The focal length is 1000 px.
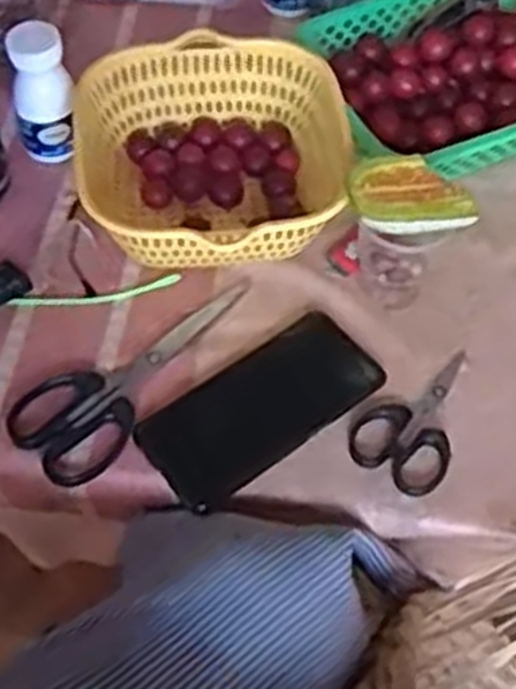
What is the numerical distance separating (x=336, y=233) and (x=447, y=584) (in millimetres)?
262

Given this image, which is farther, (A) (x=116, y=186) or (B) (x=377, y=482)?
(A) (x=116, y=186)

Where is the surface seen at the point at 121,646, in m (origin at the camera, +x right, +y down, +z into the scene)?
(-0.073, 0.162, 0.549)

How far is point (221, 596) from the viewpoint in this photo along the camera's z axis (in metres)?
0.569

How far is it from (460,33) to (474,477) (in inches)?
14.69

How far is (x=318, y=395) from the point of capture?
676 millimetres

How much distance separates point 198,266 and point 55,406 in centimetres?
14.2

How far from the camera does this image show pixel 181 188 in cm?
75.2

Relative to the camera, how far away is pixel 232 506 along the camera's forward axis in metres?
0.630

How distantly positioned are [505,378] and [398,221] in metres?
0.142

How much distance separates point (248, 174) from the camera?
771mm

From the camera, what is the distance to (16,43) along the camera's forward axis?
714 millimetres

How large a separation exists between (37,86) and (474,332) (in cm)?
37.0

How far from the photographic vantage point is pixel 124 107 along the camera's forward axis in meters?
0.768

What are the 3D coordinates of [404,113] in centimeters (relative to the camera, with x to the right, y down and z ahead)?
(11.8, -18.5, 79.1)

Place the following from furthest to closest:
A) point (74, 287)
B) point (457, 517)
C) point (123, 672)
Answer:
point (74, 287) > point (457, 517) > point (123, 672)

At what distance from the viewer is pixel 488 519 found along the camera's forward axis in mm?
635

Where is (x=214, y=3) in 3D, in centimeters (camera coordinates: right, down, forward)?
(-4.0, -31.9, 91.1)

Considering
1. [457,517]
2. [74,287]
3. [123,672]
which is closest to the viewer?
[123,672]

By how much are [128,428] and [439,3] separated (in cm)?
45.5

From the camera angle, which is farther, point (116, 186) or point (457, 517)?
point (116, 186)

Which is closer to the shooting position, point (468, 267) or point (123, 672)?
point (123, 672)

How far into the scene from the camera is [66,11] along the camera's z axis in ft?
2.949
